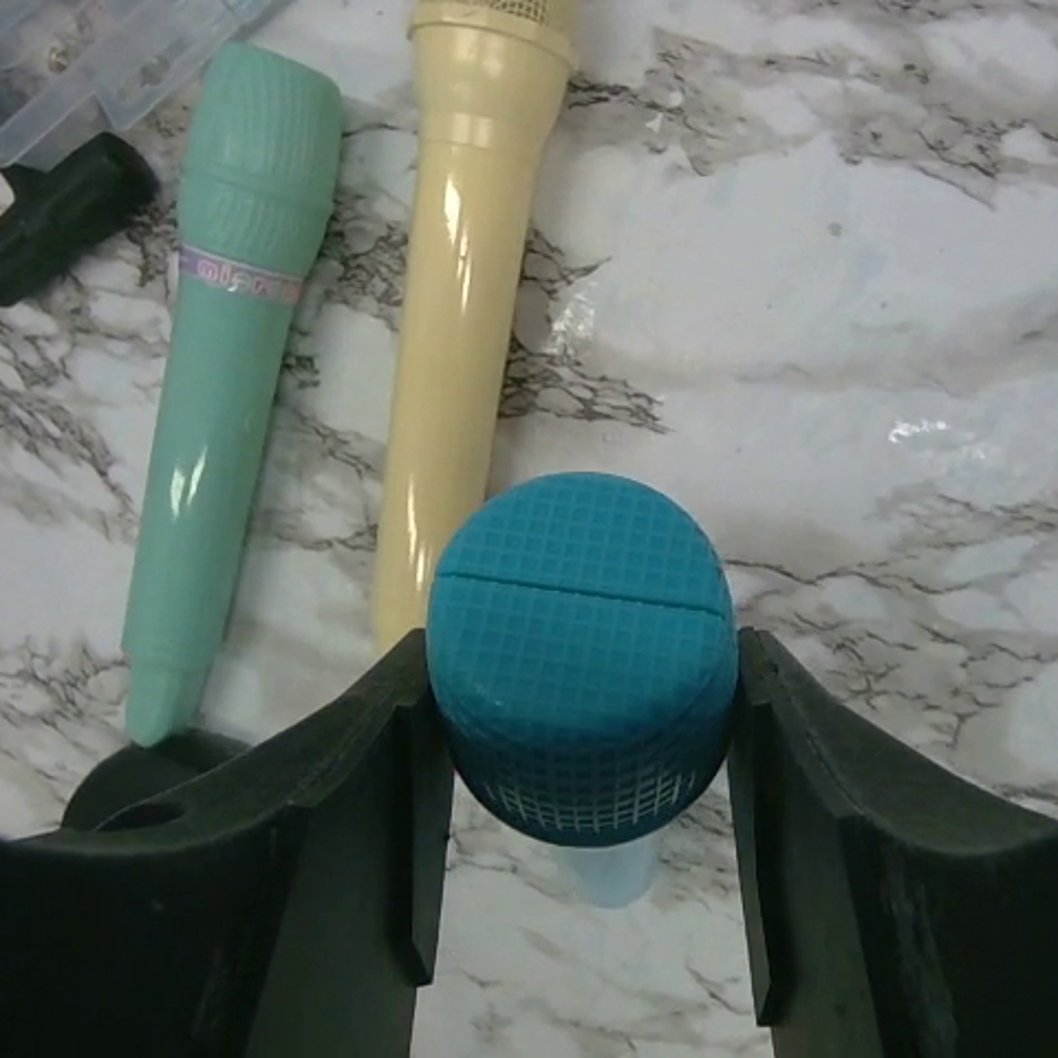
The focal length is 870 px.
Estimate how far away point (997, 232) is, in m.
0.26
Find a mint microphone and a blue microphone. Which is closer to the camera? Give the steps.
Mint microphone: at (223, 373), depth ≈ 27.1 cm
Blue microphone: at (578, 662), depth ≈ 10.8 cm
Compare the depths: 10.8 < 27.1
Answer: blue microphone
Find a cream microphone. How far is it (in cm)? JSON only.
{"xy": [474, 287], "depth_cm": 25.4}
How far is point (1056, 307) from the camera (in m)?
0.26
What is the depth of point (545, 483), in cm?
12.5
